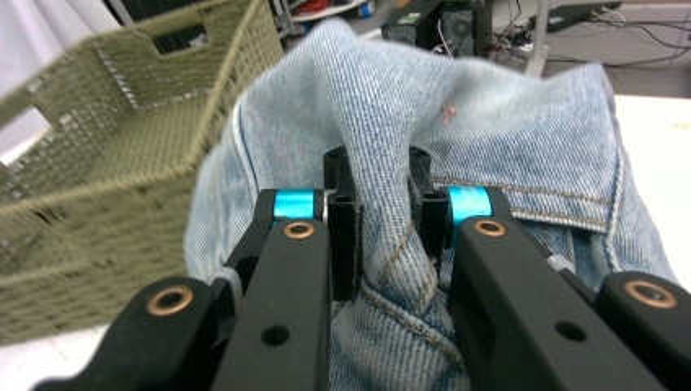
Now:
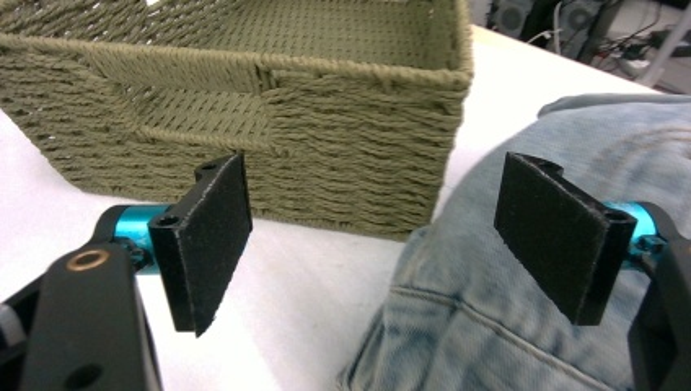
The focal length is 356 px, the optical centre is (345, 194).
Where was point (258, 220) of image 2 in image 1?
hidden
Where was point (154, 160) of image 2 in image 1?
[10, 306]
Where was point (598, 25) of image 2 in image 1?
[478, 27]
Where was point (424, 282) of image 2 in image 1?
hidden
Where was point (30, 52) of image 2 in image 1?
out of view
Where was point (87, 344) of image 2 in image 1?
on the gripper
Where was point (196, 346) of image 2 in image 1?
out of view
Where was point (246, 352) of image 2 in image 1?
out of view
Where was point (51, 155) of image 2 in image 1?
out of view
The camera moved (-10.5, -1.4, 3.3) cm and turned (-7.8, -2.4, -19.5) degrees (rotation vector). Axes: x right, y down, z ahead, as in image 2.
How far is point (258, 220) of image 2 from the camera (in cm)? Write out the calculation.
Same point in image 1: hidden, so can't triangulate
Estimated depth ≈ 24.3 cm
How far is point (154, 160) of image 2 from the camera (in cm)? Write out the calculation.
Same point in image 1: (10, 306)
Lens distortion: small
Corrected for the turn = (10, 306) rotated by (7.8, 2.4, 19.5) degrees = (31, 144)
Disparity in x = 31 - 154 = -123 px
Pixels from centre = 31 - 345 = -314 px
Depth = (focal length × move right - pixels from centre × move ahead) / disparity = (356 × (-10.5) - (-314) × 3.3) / (-123) = (-3738 - (-1036.2)) / (-123) = -2701.8 / (-123) = 22.0 cm
